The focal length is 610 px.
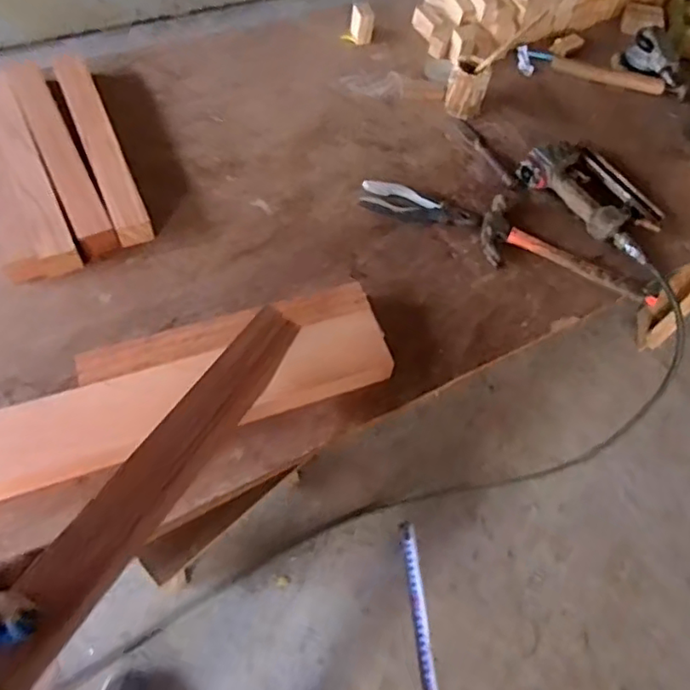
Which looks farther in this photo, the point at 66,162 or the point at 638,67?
the point at 638,67

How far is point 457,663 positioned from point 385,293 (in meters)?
0.880

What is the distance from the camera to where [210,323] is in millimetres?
831

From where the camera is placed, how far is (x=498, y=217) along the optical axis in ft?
3.171

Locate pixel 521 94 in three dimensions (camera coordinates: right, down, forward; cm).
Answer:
(34.4, -48.8, 114.3)

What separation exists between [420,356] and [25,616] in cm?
57.2

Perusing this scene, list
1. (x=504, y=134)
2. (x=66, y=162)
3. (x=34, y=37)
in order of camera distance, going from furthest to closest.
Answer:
(x=34, y=37) → (x=504, y=134) → (x=66, y=162)

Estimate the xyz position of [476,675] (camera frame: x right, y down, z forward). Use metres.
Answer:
(0.280, 0.700, 1.306)

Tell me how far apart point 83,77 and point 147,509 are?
2.697 ft

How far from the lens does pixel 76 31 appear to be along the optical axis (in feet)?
7.266

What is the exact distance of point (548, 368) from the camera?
71.41 inches

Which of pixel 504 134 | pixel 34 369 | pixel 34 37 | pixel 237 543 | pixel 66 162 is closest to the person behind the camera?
pixel 34 369

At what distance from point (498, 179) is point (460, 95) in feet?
0.579

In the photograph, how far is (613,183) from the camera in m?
1.018

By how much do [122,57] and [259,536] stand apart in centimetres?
103.1

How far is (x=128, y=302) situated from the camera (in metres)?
0.882

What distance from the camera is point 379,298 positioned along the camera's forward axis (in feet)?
3.020

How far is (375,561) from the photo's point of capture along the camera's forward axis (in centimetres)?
143.9

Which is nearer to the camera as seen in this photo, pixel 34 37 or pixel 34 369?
pixel 34 369

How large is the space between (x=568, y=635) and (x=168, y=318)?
1.139 metres

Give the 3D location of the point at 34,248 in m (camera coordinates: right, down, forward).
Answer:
(-0.420, -0.133, 0.854)

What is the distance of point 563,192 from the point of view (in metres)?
0.981

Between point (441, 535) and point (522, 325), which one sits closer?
point (522, 325)
